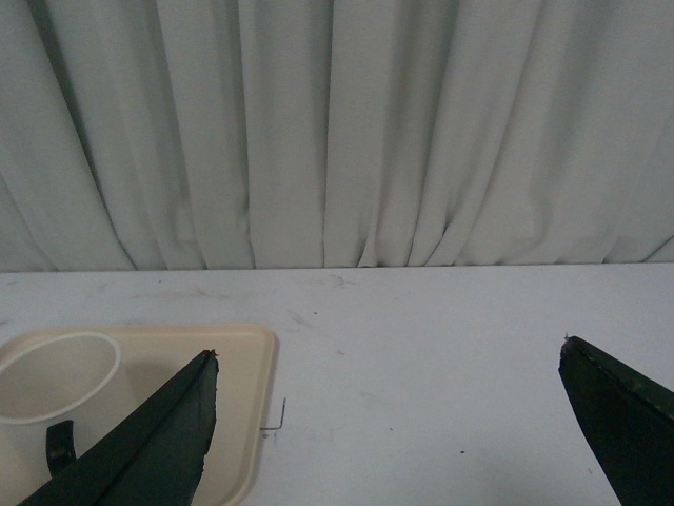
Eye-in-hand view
Checking alignment with the mug at (53, 380): does the arm go left or right?
A) left B) right
A
To get my fingers lined up with the plate at (237, 422), which way and how far do I move sideways?
A) 10 centimeters right B) 10 centimeters left
B
Is the gripper going to be short of the mug at (53, 380) even after moving 38 centimeters in the direction it points?
A) Yes B) No
B
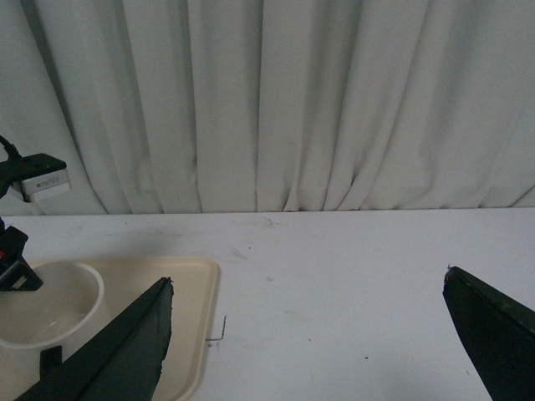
Checking alignment with the small white tag at (42, 185): does the arm go left or right?
A) left B) right
A
Is the gripper going to be short of the small white tag at (42, 185) even after moving 10 centimeters in the direction it points?
A) Yes B) No
A
